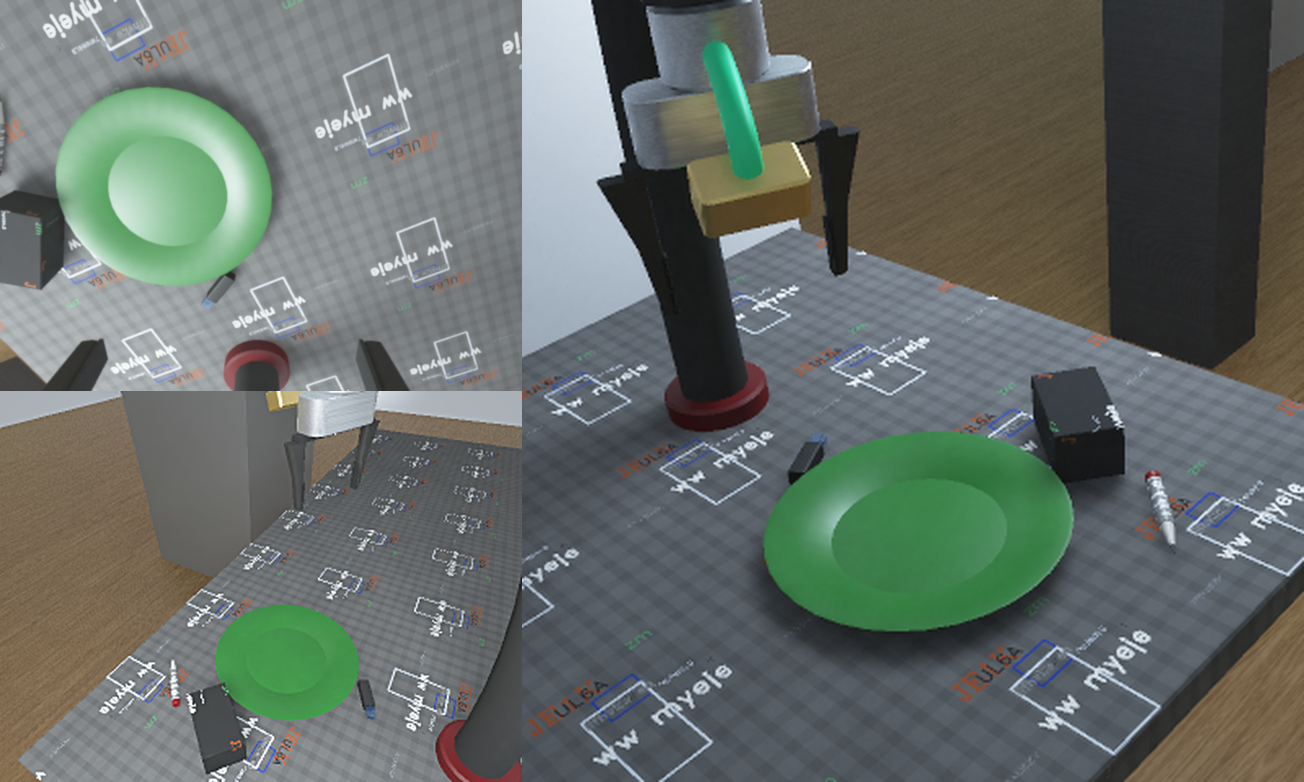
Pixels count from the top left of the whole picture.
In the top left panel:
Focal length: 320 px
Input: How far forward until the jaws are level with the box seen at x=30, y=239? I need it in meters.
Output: ~0.191 m
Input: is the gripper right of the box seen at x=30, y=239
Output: yes
